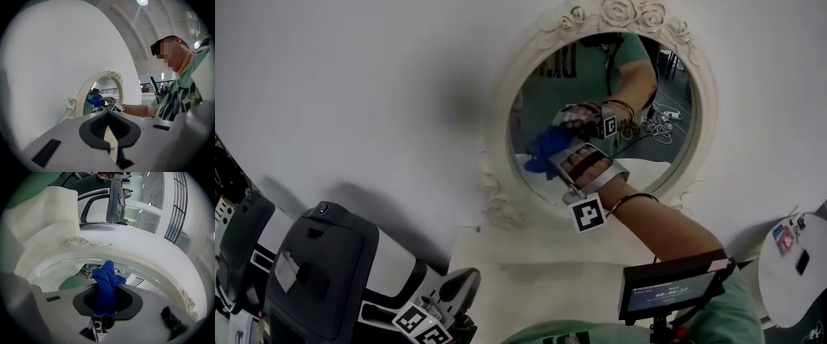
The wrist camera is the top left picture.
The Euclidean distance from the cloth located at (94, 100) to the point at (147, 45) measures 5.89 m.
Comparing the point at (124, 122) and the cloth located at (94, 100), the smaller distance from the camera belongs to the point at (124, 122).
How much farther the point at (132, 63) is than the point at (68, 60) from the camera: 1.00 m.
